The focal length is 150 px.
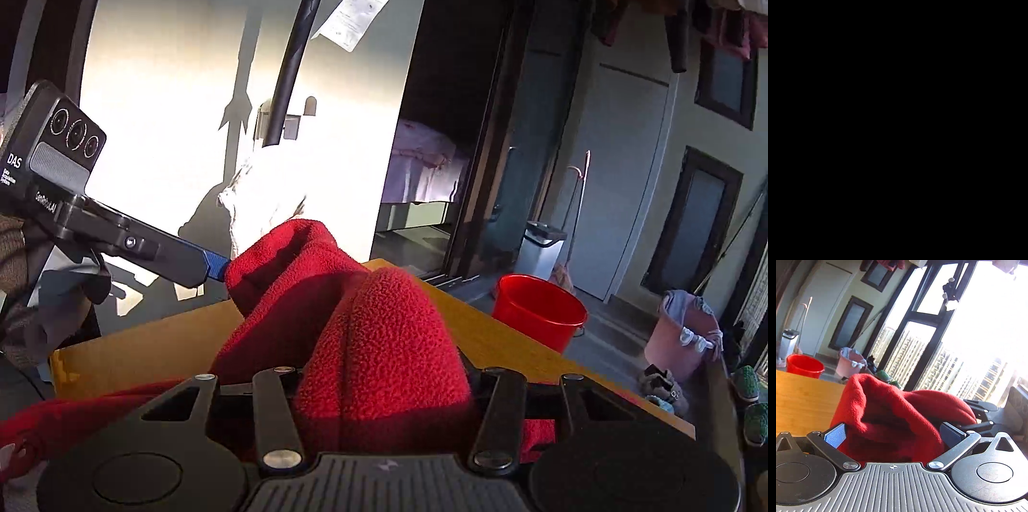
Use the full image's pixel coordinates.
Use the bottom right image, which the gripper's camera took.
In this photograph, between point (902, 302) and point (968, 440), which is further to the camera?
point (902, 302)

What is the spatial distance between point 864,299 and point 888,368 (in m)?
1.317

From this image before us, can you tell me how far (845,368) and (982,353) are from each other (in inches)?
66.54

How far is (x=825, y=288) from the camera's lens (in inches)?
65.04

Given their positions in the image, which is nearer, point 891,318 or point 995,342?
point 995,342

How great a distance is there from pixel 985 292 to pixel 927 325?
0.845 m

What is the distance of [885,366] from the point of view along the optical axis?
6.824 feet

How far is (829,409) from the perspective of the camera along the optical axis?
1.109ft

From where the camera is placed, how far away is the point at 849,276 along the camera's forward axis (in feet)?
5.752

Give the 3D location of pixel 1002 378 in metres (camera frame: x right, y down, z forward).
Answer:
(0.790, -0.063, 0.947)

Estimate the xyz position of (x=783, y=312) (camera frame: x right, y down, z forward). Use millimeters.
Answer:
(-1668, -1080, 1344)

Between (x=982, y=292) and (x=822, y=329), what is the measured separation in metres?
2.293

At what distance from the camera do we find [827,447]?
7.1 cm

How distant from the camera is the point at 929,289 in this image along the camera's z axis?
1.714 metres

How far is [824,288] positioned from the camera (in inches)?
64.83

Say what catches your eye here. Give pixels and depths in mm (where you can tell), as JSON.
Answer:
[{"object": "wooden table", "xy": [786, 399], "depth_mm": 266}, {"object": "white bin", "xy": [789, 341], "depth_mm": 1309}, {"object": "tall window", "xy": [931, 347]}, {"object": "red fleece garment", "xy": [892, 407]}]

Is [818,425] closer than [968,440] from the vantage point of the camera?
No

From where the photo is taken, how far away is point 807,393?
0.338 metres
